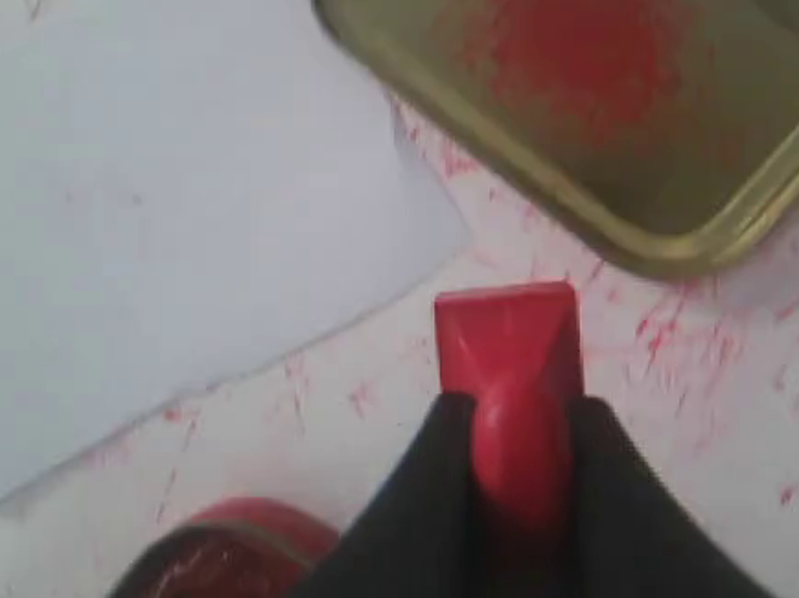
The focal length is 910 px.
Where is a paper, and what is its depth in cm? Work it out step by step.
Position in the image: (173, 194)
Edge pixels: (22, 47), (221, 378)
Span in the image = sqrt((221 - 22)^2 + (378 - 47)^2) = 386 px
Actual span ≈ 9.9 cm
Depth = focal length * actual span / span in the image = 910 * 9.9 / 386 = 23.3 cm
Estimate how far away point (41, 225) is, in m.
0.238
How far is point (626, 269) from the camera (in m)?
0.227
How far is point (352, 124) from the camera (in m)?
0.232
